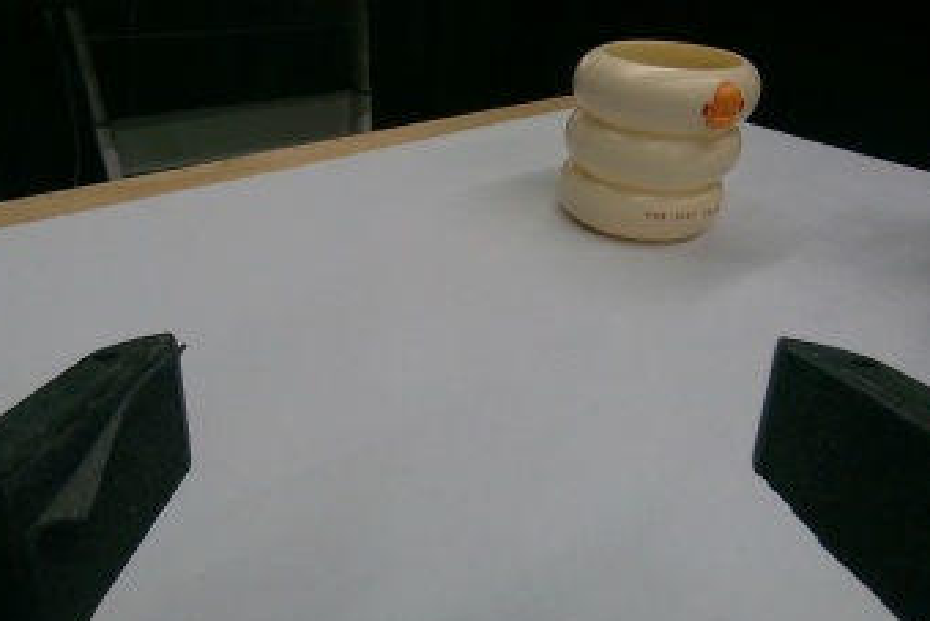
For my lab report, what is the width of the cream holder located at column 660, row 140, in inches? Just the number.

3.8

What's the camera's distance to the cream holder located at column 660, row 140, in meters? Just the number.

0.322

